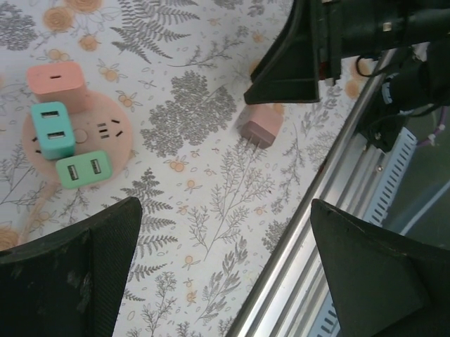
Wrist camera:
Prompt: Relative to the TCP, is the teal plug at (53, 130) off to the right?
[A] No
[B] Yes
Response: [A] No

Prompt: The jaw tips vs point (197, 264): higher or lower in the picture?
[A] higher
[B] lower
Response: [A] higher

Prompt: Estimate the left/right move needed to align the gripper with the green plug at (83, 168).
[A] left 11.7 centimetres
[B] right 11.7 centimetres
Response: [A] left 11.7 centimetres

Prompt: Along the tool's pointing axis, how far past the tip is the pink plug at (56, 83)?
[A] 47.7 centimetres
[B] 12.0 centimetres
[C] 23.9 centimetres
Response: [B] 12.0 centimetres

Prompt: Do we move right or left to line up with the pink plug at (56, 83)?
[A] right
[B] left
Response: [B] left

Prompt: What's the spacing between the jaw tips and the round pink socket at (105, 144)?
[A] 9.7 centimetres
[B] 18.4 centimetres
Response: [B] 18.4 centimetres

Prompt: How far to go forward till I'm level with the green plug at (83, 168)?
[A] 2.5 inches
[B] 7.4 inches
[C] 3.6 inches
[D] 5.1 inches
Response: [A] 2.5 inches

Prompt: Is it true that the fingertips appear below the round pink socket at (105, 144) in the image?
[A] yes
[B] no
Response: [A] yes

